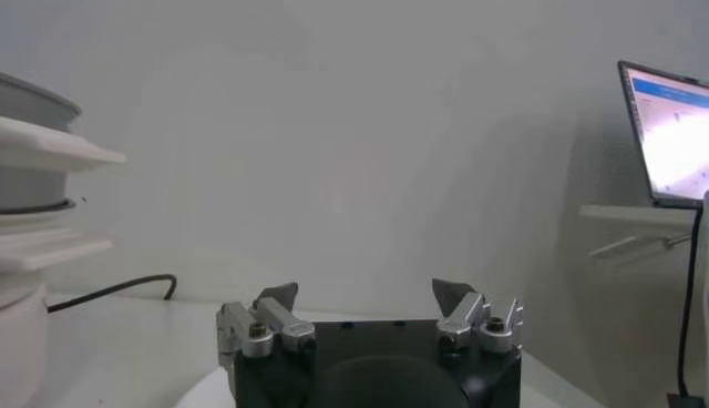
| the spot at pixel (470, 79) z-depth | 59 centimetres |
| distance from camera to the laptop | 55 centimetres |
| the spot at pixel (140, 167) distance from the spot at pixel (447, 180) | 46 centimetres |
